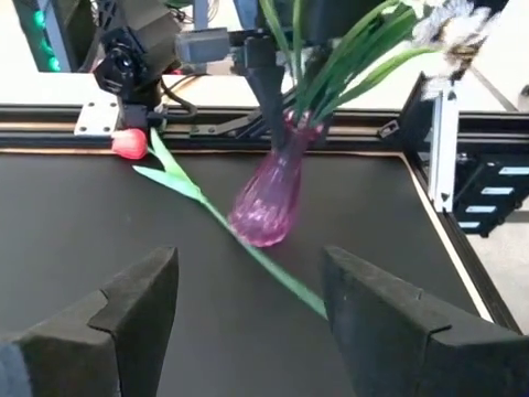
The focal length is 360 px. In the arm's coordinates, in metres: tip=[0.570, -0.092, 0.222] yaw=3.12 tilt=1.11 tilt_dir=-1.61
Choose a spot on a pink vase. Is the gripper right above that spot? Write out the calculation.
Pink vase: at (270, 196)
Going straight down, the gripper lands: below the image
Offset right in the image ≈ 0.037 m
Offset up in the image ≈ 0.162 m
Image right, in the arm's axes = (cos(yaw), sin(yaw)) = (cos(3.12), sin(3.12)) = (-1.000, 0.022)
Image up, in the arm's axes = (-sin(yaw), cos(yaw)) = (-0.022, -1.000)
Move = offset right * image right + offset up * image up = 0.037 * (-1.000, 0.022) + 0.162 * (-0.022, -1.000) = (-0.041, -0.161) m
New position = tip + move = (0.570, -0.092) + (-0.041, -0.161) = (0.529, -0.253) m
Length of the move = sqrt((-0.041)^2 + (-0.161)^2) = 0.166 m
Lined up (within 0.02 m)? 0.166 >= 0.02, so no
